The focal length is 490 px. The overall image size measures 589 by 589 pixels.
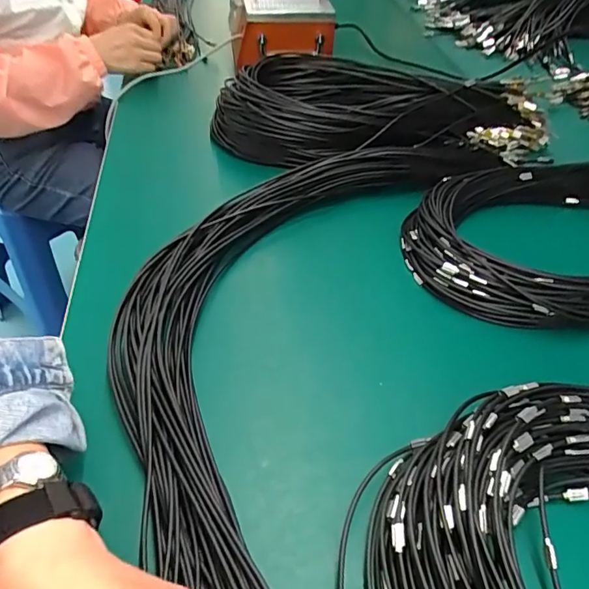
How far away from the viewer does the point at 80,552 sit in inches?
9.90

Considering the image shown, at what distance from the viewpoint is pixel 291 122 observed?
656 mm

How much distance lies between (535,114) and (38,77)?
784mm

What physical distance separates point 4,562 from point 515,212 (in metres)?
0.61

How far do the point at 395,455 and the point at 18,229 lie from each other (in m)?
1.19

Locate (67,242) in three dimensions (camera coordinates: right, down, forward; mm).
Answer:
(-600, -138, 1289)

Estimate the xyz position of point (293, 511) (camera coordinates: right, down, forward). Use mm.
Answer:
(-1, 154, 348)

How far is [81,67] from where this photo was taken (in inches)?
31.00

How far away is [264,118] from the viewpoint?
2.146 ft

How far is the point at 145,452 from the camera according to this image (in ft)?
1.18

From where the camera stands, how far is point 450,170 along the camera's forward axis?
635mm

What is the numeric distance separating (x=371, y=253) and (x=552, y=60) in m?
0.77

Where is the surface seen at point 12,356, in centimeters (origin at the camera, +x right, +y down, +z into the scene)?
(-19.1, 4.2, 33.0)

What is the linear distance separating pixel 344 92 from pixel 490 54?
47.0cm

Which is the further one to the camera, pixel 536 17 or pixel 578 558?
pixel 536 17

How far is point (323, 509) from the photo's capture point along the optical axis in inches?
13.73

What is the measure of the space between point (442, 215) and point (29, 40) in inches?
27.18

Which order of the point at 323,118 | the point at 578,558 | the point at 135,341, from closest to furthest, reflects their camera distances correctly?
the point at 578,558, the point at 135,341, the point at 323,118

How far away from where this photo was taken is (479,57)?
40.98 inches

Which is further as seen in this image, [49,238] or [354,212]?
[49,238]

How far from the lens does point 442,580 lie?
29.0 centimetres

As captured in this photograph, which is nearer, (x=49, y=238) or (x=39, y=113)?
(x=39, y=113)

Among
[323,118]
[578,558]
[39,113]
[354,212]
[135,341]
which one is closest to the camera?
[578,558]
